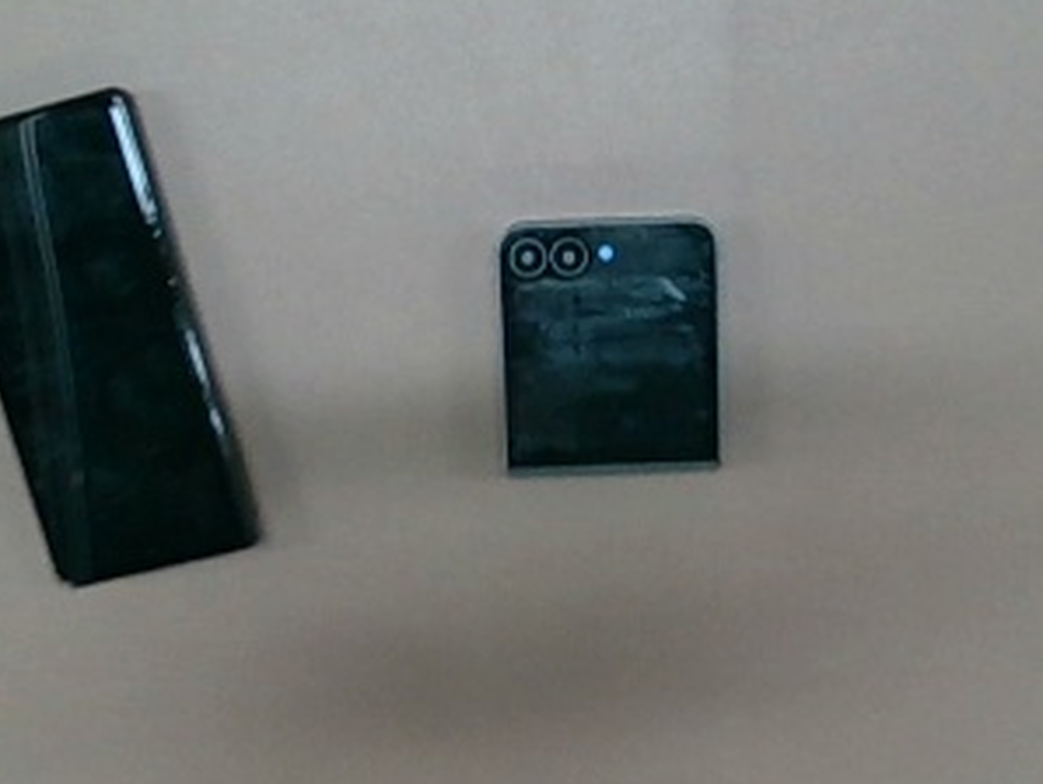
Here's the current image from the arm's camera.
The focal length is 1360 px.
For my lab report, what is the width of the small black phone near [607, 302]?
6.9 cm

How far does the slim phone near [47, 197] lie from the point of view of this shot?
43.9 cm

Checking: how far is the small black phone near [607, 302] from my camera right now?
44.5 cm

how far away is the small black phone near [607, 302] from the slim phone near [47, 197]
18.5 cm

